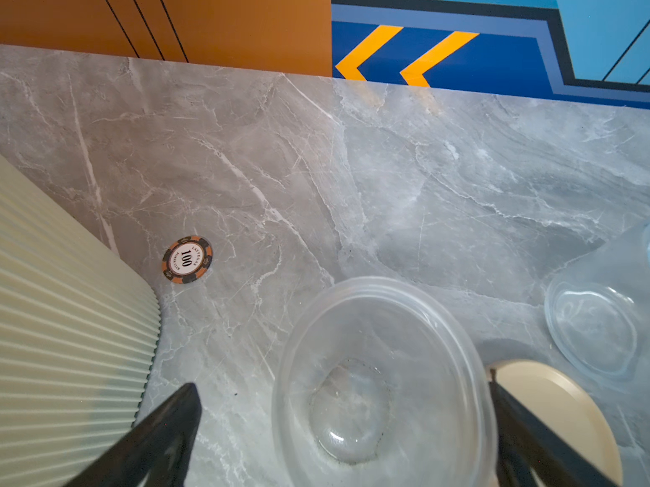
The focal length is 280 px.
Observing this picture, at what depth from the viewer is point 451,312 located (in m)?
0.214

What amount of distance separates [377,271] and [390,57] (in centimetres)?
26.1

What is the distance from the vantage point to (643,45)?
10.92 inches

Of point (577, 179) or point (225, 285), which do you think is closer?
point (225, 285)

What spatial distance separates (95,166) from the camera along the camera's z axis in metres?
0.301

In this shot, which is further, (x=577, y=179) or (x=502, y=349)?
(x=577, y=179)

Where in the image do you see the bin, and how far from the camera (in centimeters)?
[33,318], 12.1 centimeters

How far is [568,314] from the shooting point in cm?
20.4

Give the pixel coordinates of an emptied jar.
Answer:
(381, 383)

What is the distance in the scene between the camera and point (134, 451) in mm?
70

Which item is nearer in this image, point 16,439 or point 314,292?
point 16,439

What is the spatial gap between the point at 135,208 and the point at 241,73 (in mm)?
209

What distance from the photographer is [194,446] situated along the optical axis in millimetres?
185

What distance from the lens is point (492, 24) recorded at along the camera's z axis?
0.952ft

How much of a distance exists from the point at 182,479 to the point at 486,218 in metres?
0.265

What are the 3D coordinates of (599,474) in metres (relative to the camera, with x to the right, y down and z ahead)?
(0.059, 0.046, 0.058)

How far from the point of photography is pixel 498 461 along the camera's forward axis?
3.32 inches

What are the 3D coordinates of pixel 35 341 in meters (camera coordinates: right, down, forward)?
(-0.118, 0.038, 0.123)

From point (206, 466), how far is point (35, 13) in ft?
1.815
